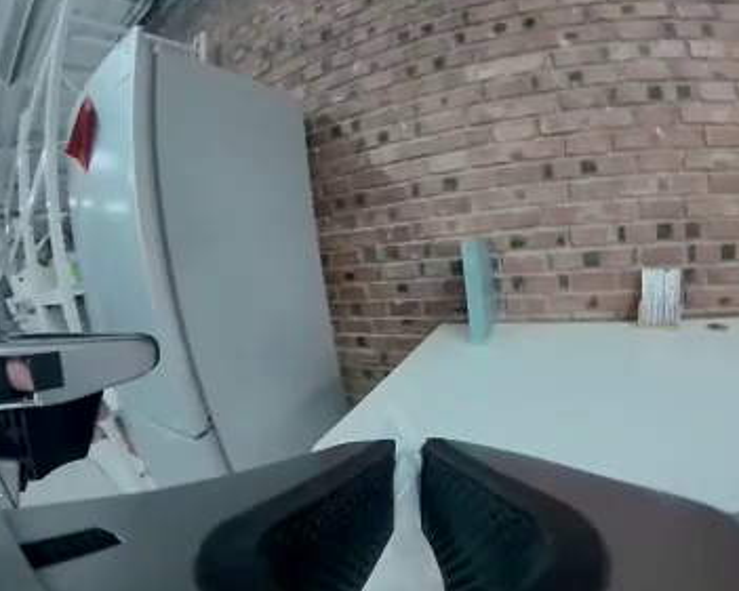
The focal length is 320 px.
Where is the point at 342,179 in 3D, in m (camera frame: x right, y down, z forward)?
(-0.090, -0.356, 0.956)

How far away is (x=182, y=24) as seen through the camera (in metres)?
1.194

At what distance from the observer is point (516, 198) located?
2.368 feet

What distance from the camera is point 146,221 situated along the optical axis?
52.6 cm

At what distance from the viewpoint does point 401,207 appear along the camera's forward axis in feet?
2.893

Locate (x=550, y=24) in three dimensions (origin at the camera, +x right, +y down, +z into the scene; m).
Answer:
(0.428, -0.683, 0.559)

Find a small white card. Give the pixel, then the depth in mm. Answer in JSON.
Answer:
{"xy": [657, 293], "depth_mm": 557}

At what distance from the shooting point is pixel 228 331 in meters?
0.693

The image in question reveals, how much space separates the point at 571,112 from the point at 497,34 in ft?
0.938

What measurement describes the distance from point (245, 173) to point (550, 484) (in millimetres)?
823

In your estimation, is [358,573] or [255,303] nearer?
[358,573]

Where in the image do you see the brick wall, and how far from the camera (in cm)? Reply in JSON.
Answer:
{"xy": [653, 51], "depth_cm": 45.4}

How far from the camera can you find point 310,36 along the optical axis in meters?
0.888

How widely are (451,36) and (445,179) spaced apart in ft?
1.323

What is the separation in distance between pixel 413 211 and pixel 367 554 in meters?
0.851

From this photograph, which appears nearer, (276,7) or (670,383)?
(670,383)

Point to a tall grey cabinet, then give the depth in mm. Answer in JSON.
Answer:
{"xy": [220, 266], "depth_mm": 677}

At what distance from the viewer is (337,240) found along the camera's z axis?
3.328 ft

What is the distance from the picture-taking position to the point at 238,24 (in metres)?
1.021

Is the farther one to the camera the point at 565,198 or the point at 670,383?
the point at 565,198

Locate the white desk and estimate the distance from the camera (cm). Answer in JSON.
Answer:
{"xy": [695, 411], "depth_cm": 29.6}
